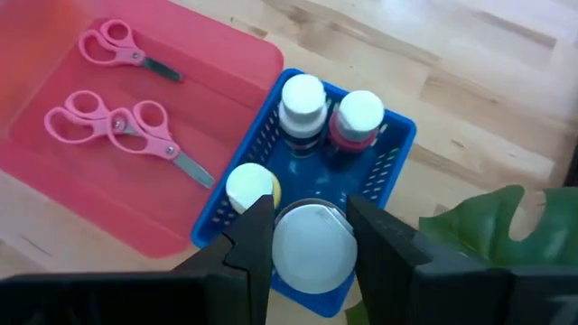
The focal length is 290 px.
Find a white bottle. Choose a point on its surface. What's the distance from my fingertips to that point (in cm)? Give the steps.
Where the fingertips would meet: at (316, 211), depth ≈ 10.9 cm
White bottle: at (302, 102), depth ≈ 17.7 cm
Ahead = object depth − fingertip depth = 17.7 − 10.9 = 6.8 cm
Right of the fingertips ≈ -0.1 cm
Down from the fingertips ≈ -5.4 cm
Distance = √(ahead² + right² + down²) = √(6.8² + (-0.1)² + (-5.4)²) = 8.7 cm
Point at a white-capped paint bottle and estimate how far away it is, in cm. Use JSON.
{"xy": [311, 251], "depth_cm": 9.1}
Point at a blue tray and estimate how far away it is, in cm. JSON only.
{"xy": [394, 158], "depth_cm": 22.0}
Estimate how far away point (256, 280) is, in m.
0.069
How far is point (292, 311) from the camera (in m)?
0.249
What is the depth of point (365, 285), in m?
0.088
